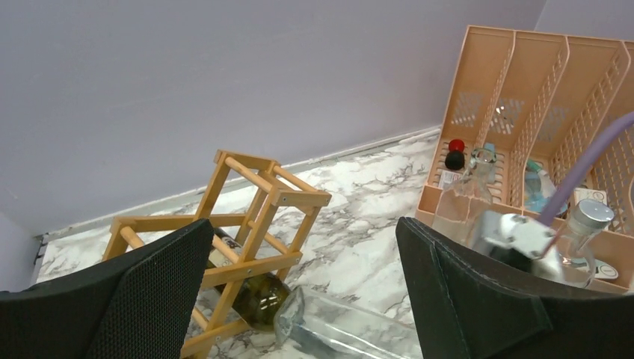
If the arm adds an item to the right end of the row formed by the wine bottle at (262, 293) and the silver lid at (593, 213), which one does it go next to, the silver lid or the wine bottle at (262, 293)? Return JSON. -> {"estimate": "the silver lid"}
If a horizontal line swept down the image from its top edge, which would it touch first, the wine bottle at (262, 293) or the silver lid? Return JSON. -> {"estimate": "the silver lid"}
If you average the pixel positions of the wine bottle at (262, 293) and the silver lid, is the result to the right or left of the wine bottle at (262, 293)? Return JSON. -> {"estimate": "right"}
